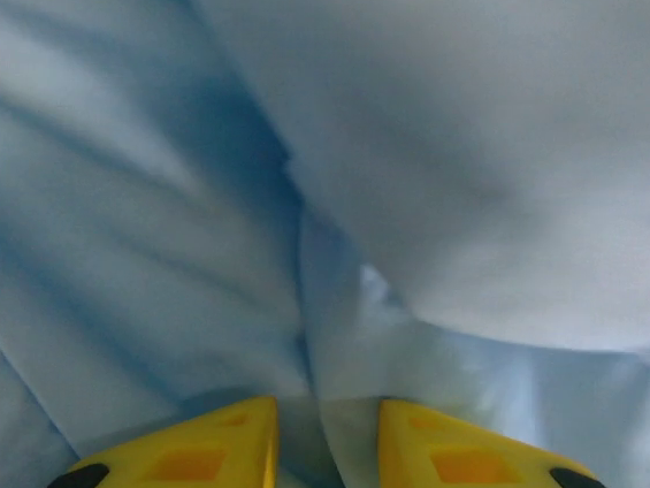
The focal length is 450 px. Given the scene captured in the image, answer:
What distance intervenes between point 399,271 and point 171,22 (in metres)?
0.058

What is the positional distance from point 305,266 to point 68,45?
0.185ft

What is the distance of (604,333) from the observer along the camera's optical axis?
8.0 cm

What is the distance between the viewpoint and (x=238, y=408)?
7.8cm

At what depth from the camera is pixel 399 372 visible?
8.5 centimetres

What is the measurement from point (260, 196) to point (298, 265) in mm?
15

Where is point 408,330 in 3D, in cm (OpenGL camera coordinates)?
(1.6, -1.6, -8.4)

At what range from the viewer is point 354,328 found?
0.270ft

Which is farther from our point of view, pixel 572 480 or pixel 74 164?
pixel 74 164

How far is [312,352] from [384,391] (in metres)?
0.016

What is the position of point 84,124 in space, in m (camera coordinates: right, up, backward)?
(-0.042, 0.021, -0.079)

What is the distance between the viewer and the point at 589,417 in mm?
99

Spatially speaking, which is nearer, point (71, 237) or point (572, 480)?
point (572, 480)

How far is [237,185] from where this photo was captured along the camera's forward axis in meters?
0.084

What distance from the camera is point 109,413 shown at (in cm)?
8.1

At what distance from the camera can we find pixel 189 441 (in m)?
0.069

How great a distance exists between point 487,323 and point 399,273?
0.019 meters

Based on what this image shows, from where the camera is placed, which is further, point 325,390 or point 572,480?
point 325,390

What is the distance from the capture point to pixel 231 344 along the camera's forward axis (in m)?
0.083

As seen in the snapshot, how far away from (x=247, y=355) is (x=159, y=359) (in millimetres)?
17

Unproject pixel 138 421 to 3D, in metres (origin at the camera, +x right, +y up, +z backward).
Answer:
(-0.034, -0.032, -0.081)
